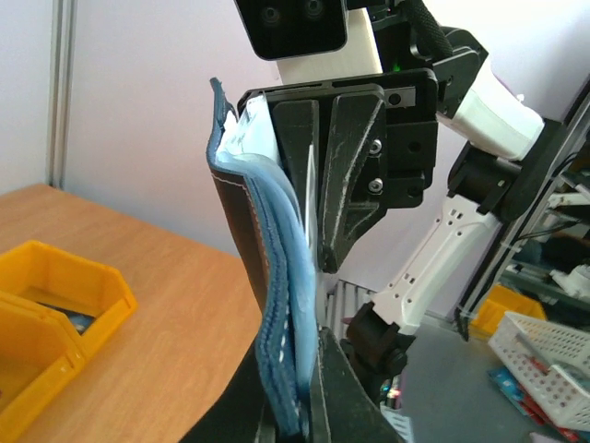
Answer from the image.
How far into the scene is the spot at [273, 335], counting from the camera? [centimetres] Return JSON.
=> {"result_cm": 7.6}
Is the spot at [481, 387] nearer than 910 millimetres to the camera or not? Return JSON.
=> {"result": true}
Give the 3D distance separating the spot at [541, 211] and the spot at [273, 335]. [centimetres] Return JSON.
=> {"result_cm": 77.3}
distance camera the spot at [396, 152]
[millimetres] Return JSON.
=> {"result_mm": 189}
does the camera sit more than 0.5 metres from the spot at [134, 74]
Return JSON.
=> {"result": true}
